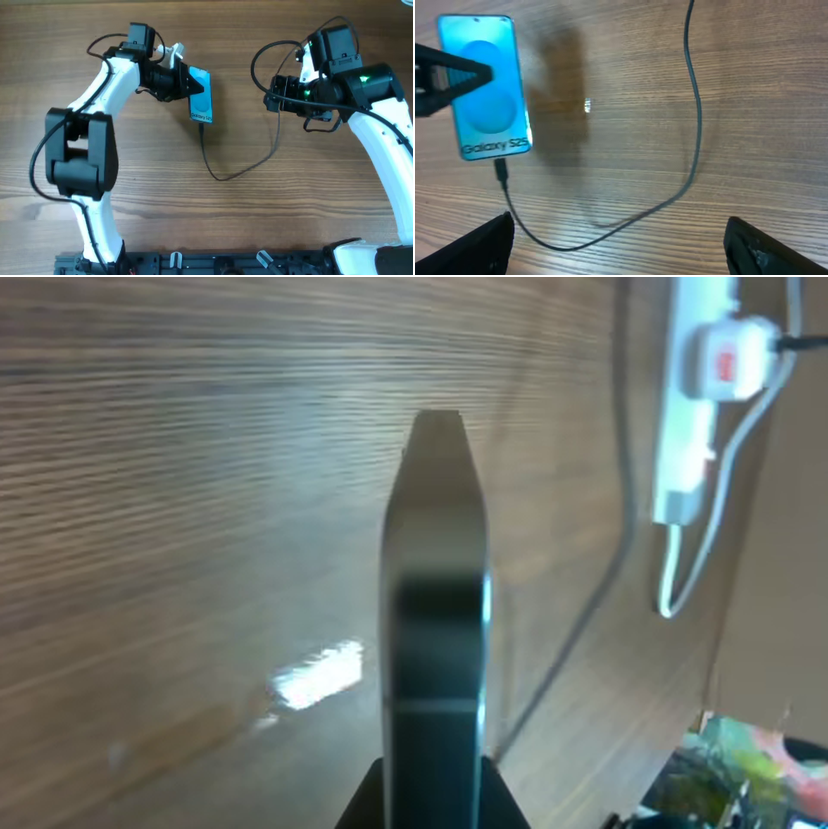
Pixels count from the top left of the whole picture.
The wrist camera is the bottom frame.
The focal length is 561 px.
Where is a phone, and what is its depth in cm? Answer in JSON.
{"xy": [436, 624], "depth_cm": 5.5}
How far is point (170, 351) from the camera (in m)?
0.135
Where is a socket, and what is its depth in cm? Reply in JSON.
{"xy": [687, 421], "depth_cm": 40.2}
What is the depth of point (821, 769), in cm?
202.3
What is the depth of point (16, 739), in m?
0.130
